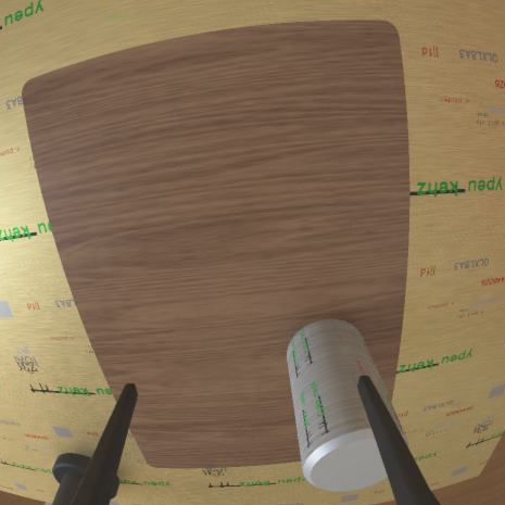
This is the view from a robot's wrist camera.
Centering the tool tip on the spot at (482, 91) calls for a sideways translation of 18.0 cm right.
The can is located 7.8 cm from the end effector's fingertips.
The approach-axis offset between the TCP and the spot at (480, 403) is 12.2 cm.
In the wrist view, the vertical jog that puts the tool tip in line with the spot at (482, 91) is 13.9 cm up.
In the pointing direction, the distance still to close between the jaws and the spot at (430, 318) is 12.6 cm.
